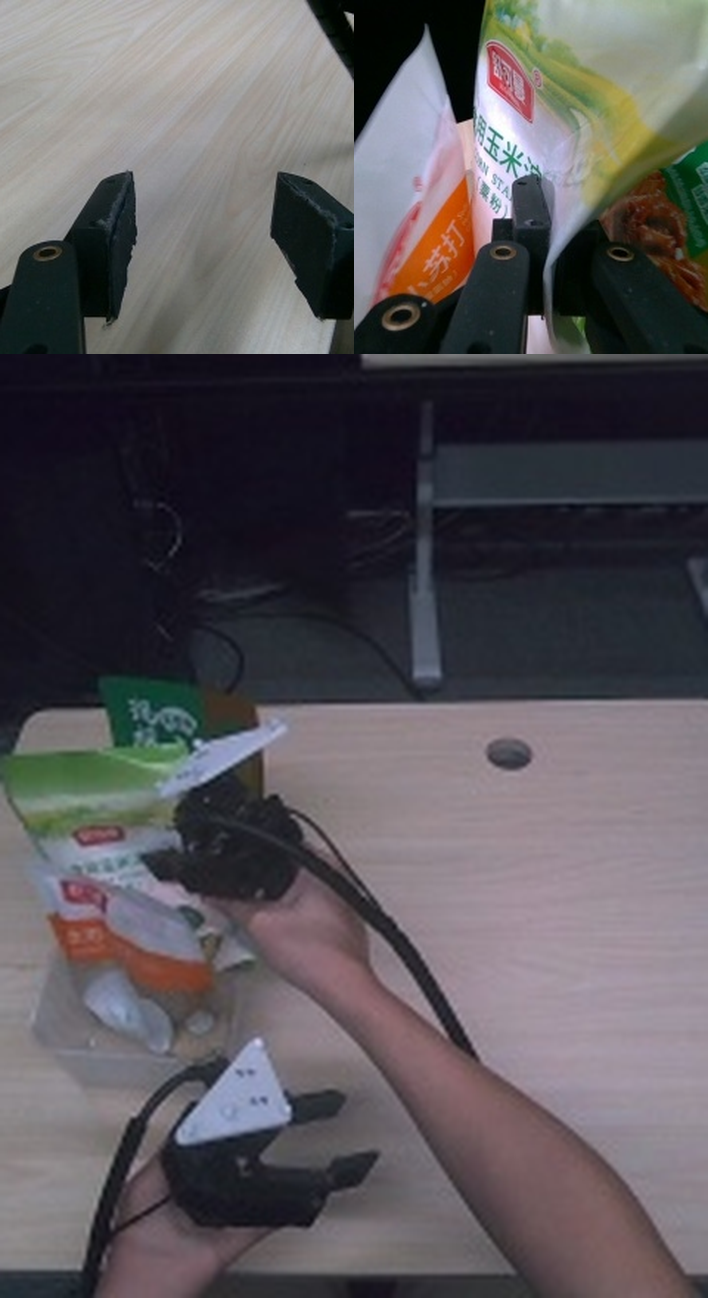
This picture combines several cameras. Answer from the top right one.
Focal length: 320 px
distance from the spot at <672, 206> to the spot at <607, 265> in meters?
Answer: Estimated: 0.131 m.
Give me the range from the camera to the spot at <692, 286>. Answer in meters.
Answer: It's about 0.157 m away.
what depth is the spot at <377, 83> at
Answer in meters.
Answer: 0.707 m, roughly.
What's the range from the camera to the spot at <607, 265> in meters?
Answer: It's 0.068 m away.
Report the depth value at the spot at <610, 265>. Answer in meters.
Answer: The spot at <610, 265> sits about 0.068 m away.
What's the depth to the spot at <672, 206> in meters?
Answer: Close to 0.183 m.
